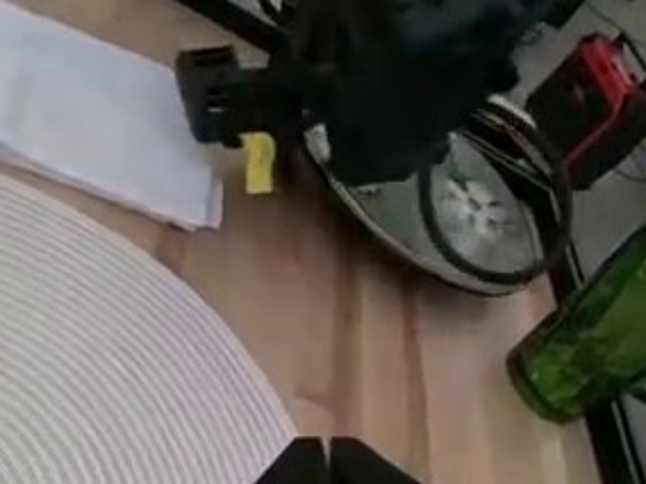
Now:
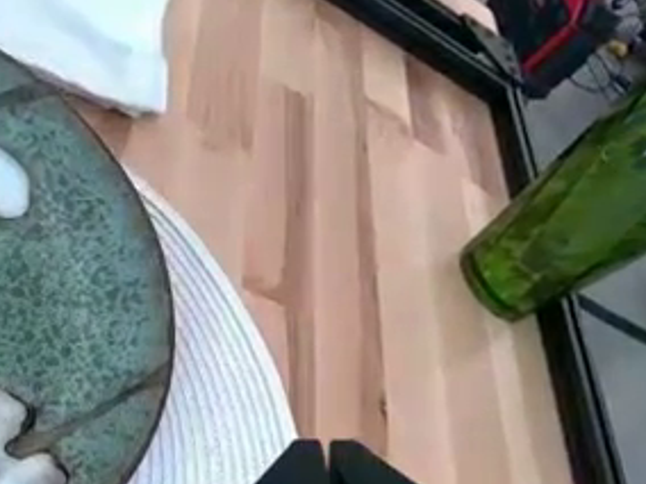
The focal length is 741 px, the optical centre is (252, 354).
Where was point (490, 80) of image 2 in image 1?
[531, 184]
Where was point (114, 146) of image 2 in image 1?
[173, 263]
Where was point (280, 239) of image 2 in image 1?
[329, 346]
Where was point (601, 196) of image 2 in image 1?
out of view
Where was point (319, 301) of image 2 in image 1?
[367, 407]
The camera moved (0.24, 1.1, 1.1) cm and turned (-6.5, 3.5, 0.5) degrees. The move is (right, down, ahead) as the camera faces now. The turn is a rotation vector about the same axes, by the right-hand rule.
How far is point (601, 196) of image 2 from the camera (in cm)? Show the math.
In image 1: out of view, so can't triangulate
Depth ≈ 40.7 cm
